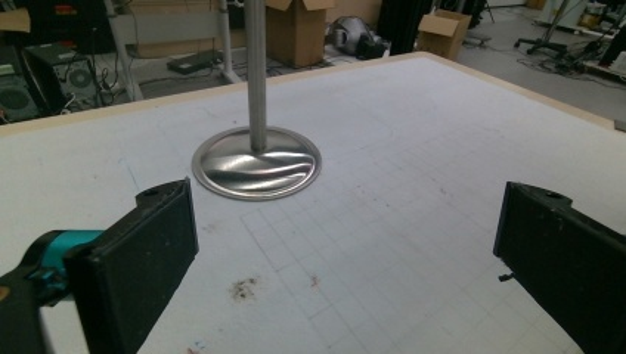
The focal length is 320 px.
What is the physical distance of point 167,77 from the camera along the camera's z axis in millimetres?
2024

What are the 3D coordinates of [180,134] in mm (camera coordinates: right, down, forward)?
(-171, -54, 412)

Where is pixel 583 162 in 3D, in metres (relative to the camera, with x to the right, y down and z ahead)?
(0.367, -0.019, 0.431)

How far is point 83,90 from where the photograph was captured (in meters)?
1.43

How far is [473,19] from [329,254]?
13.422 feet

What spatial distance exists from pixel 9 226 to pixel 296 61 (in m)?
2.16

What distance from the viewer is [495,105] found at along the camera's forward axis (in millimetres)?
563

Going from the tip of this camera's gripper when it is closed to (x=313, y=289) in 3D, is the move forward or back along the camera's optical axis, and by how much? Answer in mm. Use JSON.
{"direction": "forward", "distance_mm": 138}

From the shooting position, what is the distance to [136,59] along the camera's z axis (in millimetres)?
2211

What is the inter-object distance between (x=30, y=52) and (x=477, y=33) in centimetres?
400.9

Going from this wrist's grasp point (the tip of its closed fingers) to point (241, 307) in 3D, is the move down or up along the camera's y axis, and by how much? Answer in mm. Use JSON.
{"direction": "down", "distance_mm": 89}

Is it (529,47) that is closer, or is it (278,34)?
(278,34)

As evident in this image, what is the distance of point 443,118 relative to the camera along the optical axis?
504 mm

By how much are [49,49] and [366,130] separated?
168.4 cm

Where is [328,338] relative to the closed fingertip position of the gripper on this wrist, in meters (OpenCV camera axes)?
(0.001, 0.105, 0.108)

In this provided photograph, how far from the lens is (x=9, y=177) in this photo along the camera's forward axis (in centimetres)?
32.7

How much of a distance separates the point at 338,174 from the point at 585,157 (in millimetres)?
359

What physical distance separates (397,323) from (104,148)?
0.37 metres

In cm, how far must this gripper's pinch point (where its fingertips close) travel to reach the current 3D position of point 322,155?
28.5

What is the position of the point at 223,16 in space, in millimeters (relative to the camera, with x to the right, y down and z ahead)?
(-517, -923, 1838)

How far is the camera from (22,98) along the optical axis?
1228 millimetres

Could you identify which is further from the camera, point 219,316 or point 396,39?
point 396,39

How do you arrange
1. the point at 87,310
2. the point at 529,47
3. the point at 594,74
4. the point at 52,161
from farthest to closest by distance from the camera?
the point at 529,47, the point at 594,74, the point at 52,161, the point at 87,310

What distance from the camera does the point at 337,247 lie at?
286mm

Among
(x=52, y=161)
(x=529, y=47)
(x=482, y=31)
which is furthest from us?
(x=482, y=31)

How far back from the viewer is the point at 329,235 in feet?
0.97

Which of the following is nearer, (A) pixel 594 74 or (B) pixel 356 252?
(B) pixel 356 252
